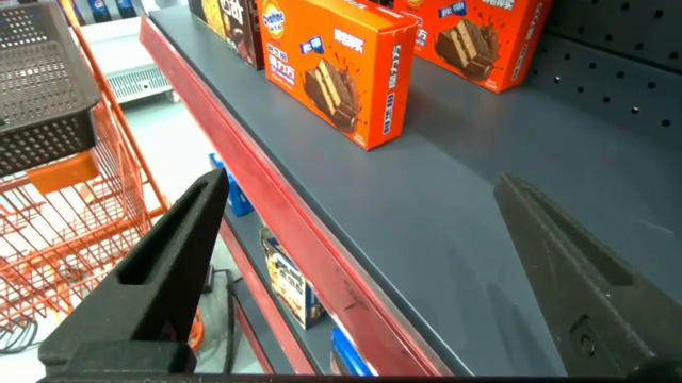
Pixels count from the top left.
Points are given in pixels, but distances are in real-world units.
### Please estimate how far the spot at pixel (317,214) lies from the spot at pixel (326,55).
14.8 centimeters

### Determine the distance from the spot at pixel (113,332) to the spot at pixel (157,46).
56.8 centimeters

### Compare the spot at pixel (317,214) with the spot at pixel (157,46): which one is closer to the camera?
the spot at pixel (317,214)

